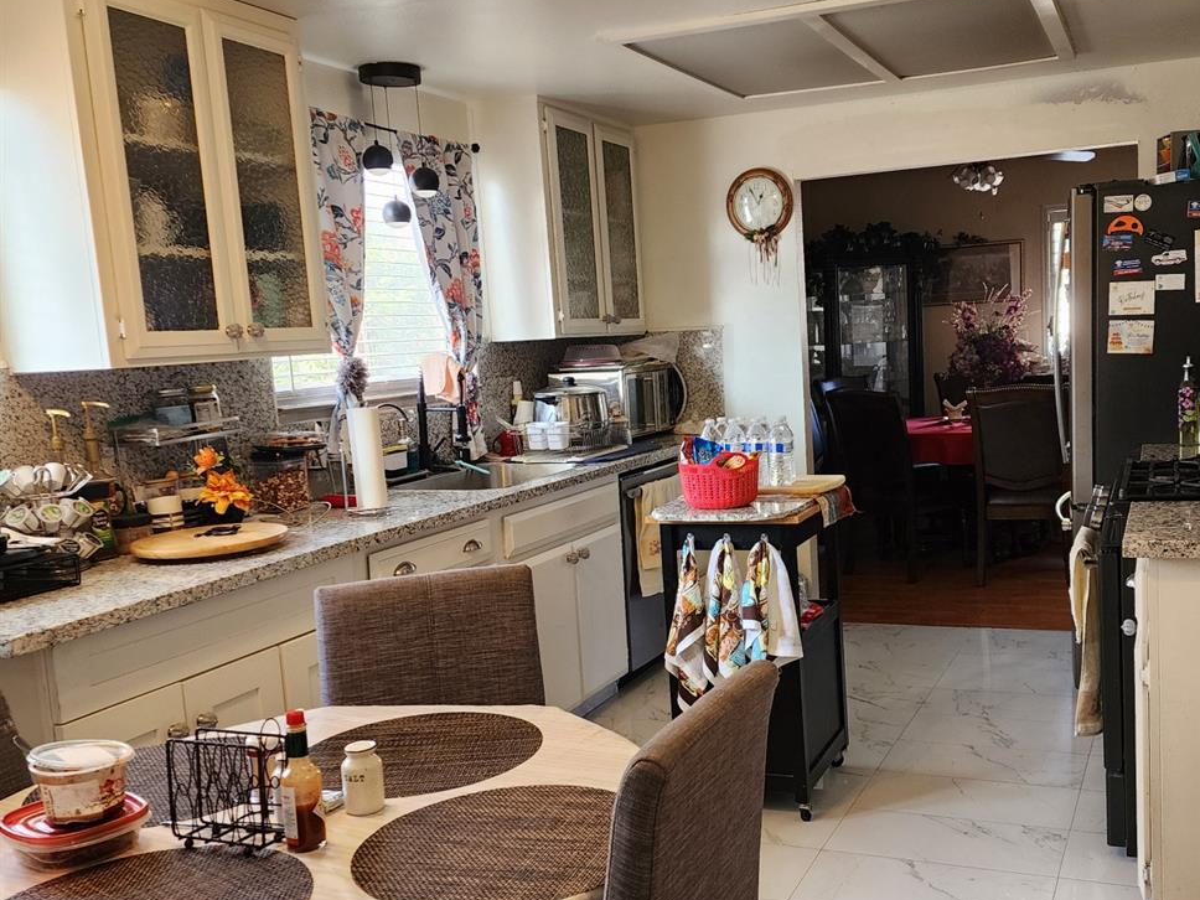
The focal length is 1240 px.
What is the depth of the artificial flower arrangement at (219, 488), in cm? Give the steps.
Endpoints: (194, 455), (242, 519)
Real size ≈ 22.1 cm
Apparent size = √((242 - 194)² + (519 - 455)²) = 80 px
Distance from the camera = focal length · real size / apparent size = 1240 · 22.1 / 80 = 342.6 cm
